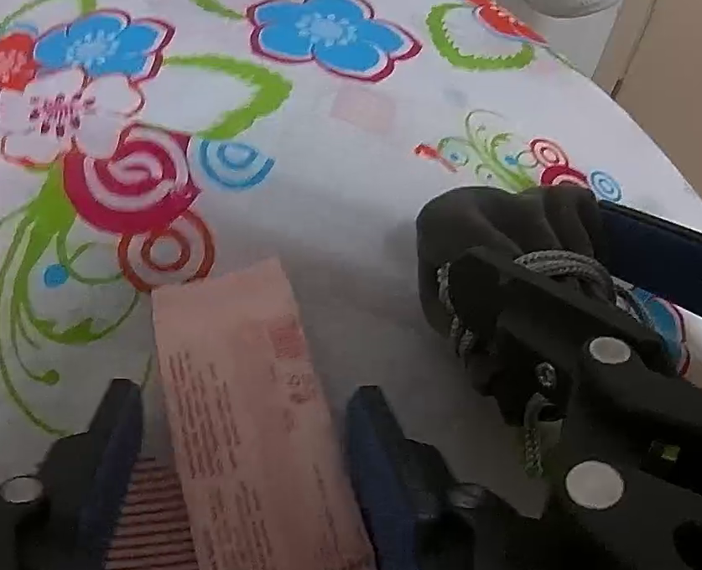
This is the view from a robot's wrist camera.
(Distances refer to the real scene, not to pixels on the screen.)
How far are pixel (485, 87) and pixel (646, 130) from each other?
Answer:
108.6 cm
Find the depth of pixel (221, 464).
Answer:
11.4 cm
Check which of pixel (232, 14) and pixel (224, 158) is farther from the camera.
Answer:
Pixel (232, 14)
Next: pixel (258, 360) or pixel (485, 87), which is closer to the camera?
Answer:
Pixel (258, 360)
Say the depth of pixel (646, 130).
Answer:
104.4 cm
